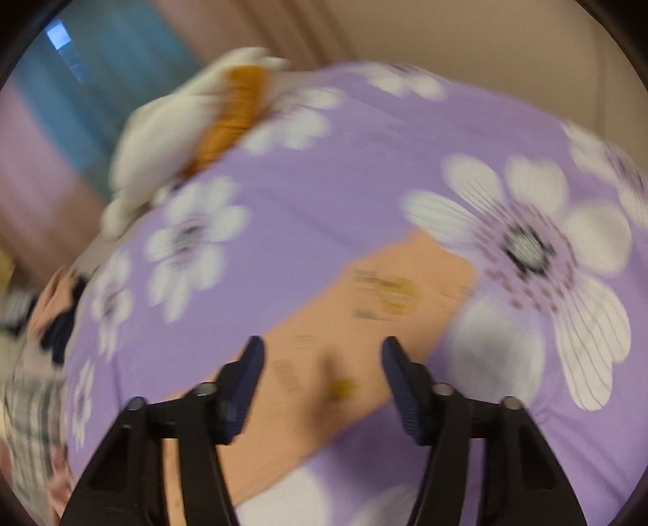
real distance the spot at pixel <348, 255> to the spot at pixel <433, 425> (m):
0.20
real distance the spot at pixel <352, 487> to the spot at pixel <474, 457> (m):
0.09
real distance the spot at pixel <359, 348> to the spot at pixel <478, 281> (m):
0.11
